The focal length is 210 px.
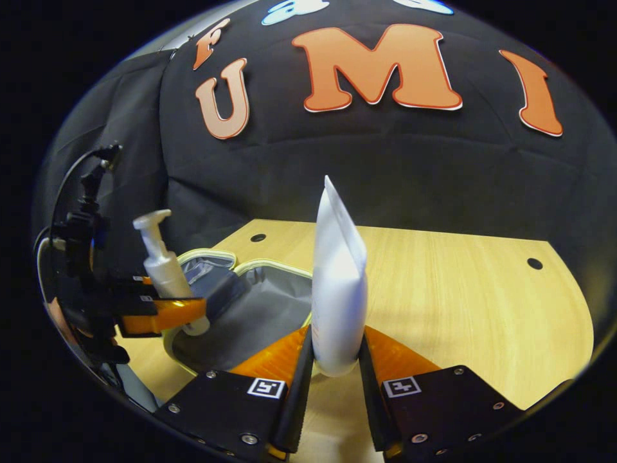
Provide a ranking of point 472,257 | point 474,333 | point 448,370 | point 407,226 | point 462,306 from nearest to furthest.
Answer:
point 448,370
point 474,333
point 462,306
point 472,257
point 407,226

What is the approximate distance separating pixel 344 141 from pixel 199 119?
1.584 feet

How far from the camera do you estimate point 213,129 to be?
53.4 cm

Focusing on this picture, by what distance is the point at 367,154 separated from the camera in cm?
43.9

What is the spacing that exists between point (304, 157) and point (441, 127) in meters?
0.352

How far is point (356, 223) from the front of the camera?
0.602 m

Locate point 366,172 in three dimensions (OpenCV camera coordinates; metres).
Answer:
(0.140, -0.169, 0.475)

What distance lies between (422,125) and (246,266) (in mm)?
506

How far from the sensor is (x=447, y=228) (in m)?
0.478

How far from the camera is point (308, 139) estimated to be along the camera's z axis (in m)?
0.472

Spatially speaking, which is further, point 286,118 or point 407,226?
point 407,226

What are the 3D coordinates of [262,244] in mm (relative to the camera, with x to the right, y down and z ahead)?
(-143, 43, 621)

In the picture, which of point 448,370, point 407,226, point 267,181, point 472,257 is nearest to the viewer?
point 448,370

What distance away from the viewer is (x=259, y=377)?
73 mm

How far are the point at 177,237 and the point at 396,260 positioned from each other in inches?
32.70

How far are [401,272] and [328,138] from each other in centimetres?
39.7

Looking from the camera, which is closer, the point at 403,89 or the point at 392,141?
the point at 403,89

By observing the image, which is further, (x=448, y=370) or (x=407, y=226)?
(x=407, y=226)

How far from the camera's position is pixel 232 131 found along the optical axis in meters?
0.523

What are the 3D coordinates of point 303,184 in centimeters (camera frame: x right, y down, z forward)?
(-1.8, -15.4, 57.7)

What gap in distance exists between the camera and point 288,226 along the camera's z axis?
27.14 inches

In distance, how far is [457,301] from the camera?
0.295 meters

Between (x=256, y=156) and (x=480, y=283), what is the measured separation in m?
0.696
